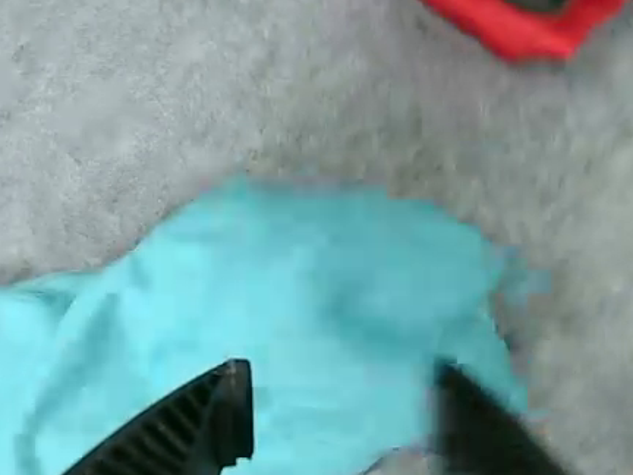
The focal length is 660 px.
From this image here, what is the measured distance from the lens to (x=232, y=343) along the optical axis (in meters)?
0.262

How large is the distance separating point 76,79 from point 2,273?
3.35 inches

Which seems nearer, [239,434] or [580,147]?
[239,434]

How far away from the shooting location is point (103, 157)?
0.270m

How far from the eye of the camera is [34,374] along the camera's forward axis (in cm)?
26.1

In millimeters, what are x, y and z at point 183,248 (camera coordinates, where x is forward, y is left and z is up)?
(267, 54, -4)

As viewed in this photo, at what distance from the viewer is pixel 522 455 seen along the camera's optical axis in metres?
0.098

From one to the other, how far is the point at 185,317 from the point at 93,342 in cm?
3.9

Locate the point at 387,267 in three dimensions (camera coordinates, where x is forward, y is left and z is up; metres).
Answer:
(0.263, -0.028, -0.012)

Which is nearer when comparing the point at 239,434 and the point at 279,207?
the point at 239,434

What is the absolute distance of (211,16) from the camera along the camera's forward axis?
277mm

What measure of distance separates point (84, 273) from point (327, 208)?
0.102 metres

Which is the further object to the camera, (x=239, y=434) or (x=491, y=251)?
(x=491, y=251)

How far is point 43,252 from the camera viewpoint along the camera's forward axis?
26.6 cm

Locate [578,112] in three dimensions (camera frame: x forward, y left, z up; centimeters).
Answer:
(27.7, -10.5, 5.0)

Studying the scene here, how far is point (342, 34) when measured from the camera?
27.7 cm

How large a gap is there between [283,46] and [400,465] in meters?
0.175

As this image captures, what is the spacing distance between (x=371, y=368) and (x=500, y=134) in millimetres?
108

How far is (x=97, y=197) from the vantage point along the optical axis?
10.58 inches

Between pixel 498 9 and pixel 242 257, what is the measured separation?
13.3 centimetres

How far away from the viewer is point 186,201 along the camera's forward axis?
269mm
